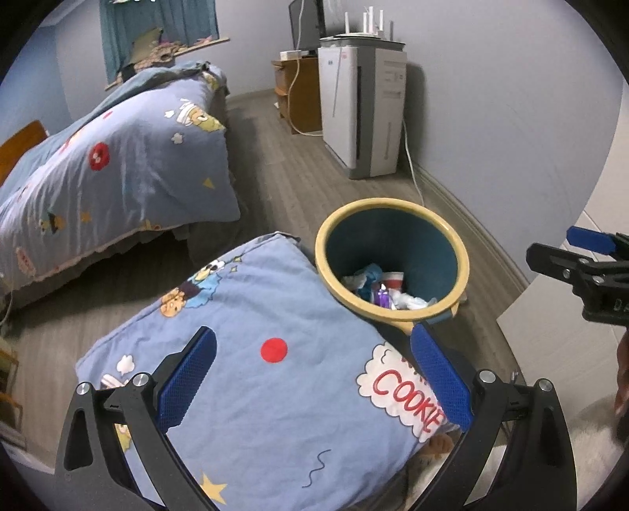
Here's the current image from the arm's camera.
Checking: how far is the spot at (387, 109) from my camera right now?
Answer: approximately 0.764 m
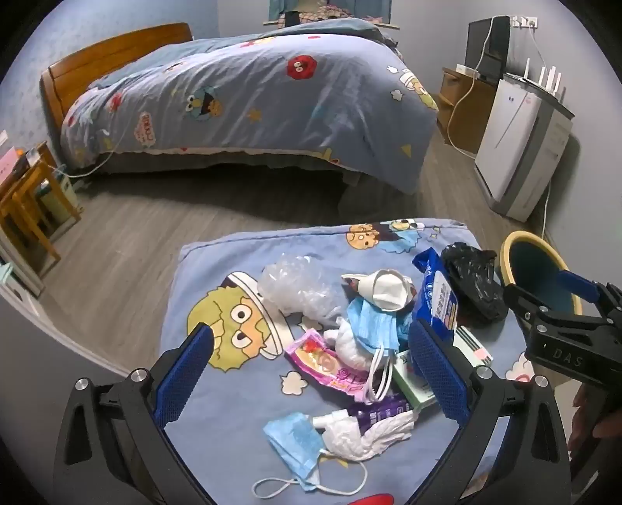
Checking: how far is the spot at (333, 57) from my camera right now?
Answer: approximately 0.435 m
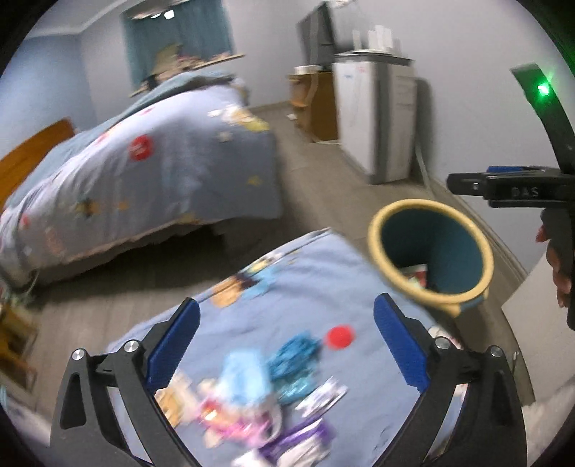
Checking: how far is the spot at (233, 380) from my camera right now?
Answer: approximately 0.213 m
